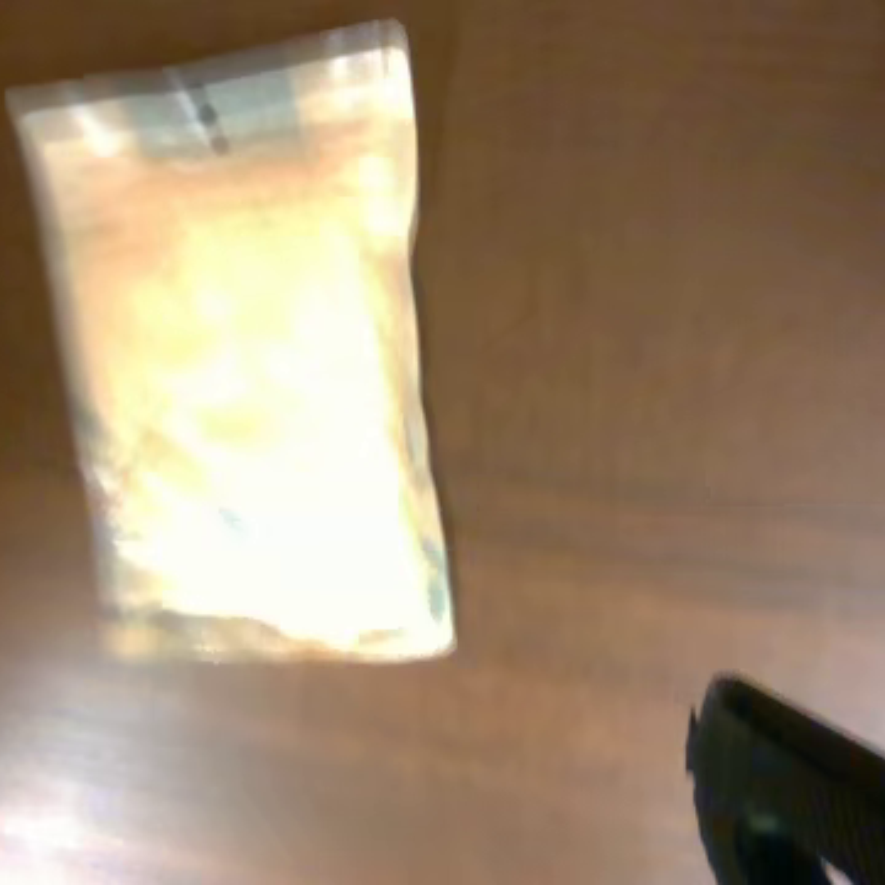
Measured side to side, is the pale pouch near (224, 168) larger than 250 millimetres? No
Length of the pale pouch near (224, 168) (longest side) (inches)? 9.4 inches
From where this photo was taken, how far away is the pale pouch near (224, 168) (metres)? 0.296 metres
